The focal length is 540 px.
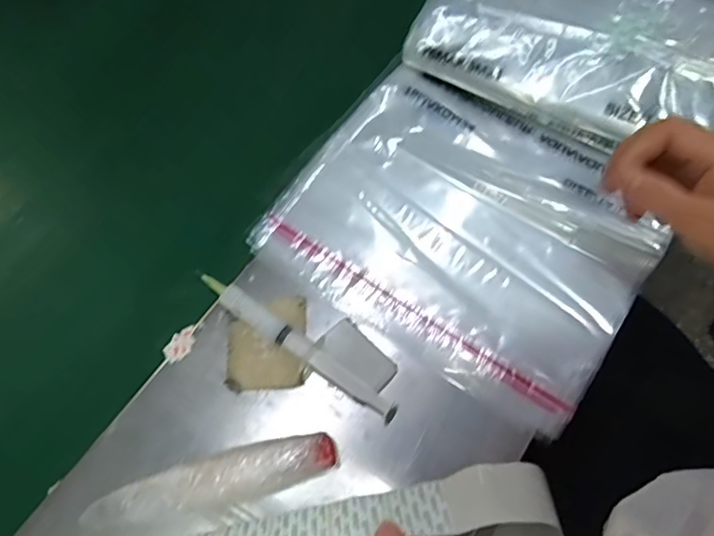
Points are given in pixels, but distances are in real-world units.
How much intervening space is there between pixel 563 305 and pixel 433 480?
155 millimetres

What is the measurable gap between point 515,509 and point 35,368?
0.73 m

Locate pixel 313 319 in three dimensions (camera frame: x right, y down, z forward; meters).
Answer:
(-0.032, 0.038, 0.400)

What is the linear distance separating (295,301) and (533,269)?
0.18 m

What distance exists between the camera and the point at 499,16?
0.45 meters

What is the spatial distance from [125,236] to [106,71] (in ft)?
0.82

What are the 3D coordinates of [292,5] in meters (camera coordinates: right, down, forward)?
(-0.081, -0.329, 0.681)

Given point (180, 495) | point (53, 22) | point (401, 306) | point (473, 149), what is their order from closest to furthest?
point (180, 495)
point (401, 306)
point (473, 149)
point (53, 22)

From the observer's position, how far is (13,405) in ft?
2.50

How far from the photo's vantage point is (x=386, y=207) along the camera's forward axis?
0.43 m

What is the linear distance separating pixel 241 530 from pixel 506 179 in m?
0.32

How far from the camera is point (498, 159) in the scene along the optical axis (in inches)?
17.47

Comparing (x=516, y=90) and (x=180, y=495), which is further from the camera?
(x=516, y=90)

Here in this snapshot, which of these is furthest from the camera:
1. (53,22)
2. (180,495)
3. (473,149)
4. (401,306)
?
(53,22)

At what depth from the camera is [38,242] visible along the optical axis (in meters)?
0.83

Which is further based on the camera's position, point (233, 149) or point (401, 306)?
point (233, 149)

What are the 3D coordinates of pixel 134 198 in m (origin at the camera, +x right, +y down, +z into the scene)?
(-0.351, -0.110, 0.854)

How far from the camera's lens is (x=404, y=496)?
1.136ft

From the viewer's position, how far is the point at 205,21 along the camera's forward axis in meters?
0.75

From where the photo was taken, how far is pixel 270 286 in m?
0.41

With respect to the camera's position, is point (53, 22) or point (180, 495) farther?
point (53, 22)

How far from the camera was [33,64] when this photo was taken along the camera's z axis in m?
0.82

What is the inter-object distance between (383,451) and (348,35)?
0.51 meters
